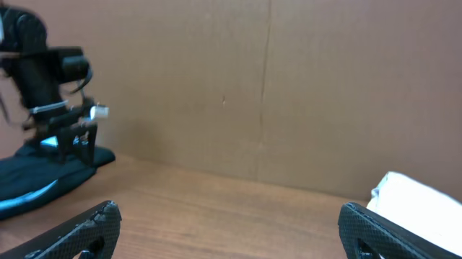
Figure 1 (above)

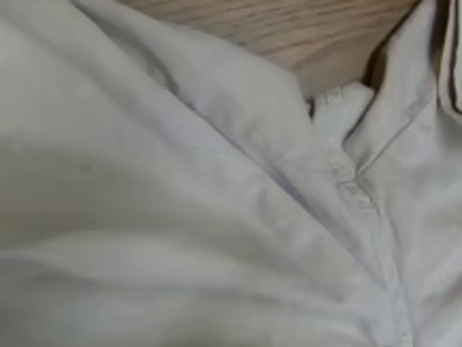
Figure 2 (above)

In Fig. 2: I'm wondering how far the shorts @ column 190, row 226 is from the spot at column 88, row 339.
I'd say 60 mm.
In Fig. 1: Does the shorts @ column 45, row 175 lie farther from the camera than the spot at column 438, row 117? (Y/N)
Y.
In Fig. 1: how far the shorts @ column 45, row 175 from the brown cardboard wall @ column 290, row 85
Just about 674 mm.
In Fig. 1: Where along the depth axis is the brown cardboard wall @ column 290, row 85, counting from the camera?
Maybe 544 mm.
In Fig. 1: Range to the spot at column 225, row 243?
About 432 mm from the camera.
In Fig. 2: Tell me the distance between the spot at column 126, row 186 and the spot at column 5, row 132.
The distance is about 53 mm.
